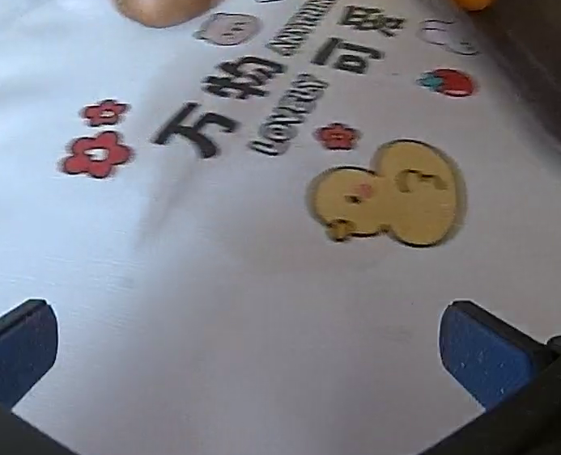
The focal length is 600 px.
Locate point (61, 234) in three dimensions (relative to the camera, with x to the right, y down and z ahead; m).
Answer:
(-0.084, 0.004, 0.220)

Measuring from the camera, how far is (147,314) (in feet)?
0.651

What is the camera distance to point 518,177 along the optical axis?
0.251m

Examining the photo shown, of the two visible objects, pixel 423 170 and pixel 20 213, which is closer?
pixel 20 213

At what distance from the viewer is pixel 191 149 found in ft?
0.840

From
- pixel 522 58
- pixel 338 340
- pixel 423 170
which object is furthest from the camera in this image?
pixel 522 58

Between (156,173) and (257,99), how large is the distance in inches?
2.67

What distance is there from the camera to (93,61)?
302 millimetres

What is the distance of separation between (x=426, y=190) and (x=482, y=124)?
59 mm

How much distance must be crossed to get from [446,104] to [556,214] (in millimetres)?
83

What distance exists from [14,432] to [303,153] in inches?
7.95

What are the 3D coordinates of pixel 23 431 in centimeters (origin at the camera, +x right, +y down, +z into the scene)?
(-3.3, 2.8, 7.0)

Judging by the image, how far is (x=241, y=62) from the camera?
30.6 cm

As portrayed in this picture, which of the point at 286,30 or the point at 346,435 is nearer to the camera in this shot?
the point at 346,435

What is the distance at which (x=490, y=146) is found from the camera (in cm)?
26.5

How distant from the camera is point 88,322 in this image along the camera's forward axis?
19.5 centimetres

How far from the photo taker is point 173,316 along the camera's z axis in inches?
7.80

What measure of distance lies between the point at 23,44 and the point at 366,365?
0.263 metres

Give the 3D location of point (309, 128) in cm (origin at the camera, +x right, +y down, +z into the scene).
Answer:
(1.3, -4.4, 26.9)

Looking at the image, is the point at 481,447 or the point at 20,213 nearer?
the point at 481,447

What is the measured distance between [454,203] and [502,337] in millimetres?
131

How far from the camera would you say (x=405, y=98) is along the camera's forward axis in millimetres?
289

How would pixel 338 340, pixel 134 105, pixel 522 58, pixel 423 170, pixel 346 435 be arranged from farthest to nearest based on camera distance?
pixel 522 58, pixel 134 105, pixel 423 170, pixel 338 340, pixel 346 435
